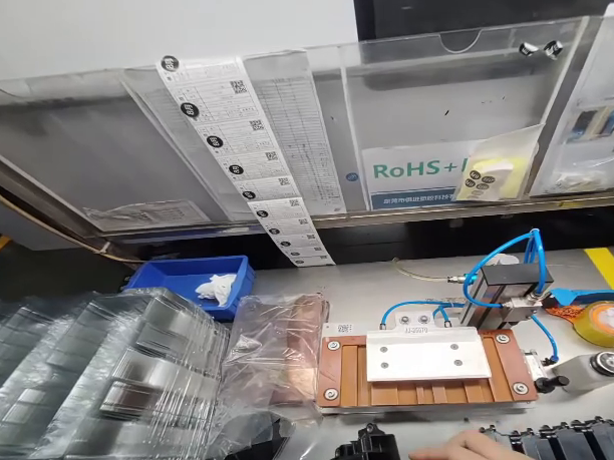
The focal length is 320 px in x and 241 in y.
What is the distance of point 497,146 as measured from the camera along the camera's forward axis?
0.441 metres

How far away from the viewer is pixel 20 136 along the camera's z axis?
563 millimetres

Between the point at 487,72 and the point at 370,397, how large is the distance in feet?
1.843

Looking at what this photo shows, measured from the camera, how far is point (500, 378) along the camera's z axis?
1.168 feet

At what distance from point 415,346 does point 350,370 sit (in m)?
0.110

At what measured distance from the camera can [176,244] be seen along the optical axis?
1281 millimetres

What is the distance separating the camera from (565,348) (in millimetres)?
444

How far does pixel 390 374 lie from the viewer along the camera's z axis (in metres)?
0.381

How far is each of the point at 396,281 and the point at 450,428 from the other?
1.245ft

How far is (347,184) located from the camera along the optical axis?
0.544 metres

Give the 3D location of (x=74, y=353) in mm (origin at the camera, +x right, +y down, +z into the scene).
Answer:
(-307, 223, 459)

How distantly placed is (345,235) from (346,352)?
1.353m

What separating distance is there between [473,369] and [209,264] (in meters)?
0.615

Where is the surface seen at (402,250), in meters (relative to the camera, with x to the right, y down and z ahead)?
(0.563, 0.147, 1.810)

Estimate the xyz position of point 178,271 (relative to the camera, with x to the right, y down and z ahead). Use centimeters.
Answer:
(-29.7, 13.5, 81.7)

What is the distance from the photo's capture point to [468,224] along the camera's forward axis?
66.50 inches

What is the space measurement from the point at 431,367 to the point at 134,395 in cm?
39.0

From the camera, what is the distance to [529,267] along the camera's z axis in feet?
1.205
